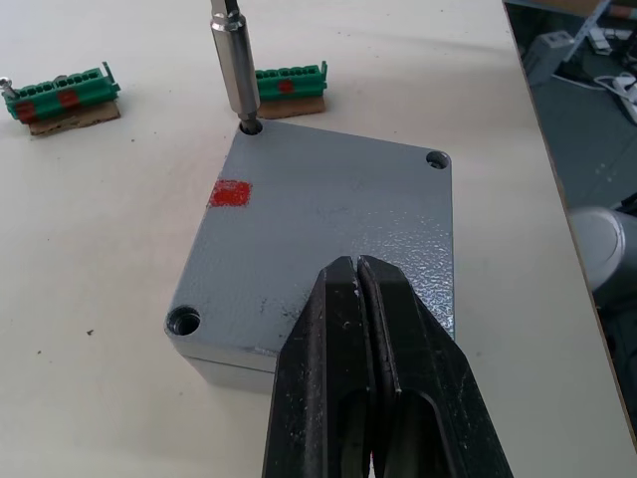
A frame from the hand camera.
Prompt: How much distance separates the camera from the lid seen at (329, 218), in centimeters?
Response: 11.5 cm

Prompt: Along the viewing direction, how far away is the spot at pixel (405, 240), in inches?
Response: 4.3 in

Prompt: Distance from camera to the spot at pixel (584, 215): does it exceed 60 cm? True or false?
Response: false

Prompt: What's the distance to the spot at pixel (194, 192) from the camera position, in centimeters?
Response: 18.1 cm

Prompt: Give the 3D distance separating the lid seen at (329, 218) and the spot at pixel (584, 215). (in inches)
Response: 12.1 in

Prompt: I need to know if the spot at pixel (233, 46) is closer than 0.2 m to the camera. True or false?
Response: true

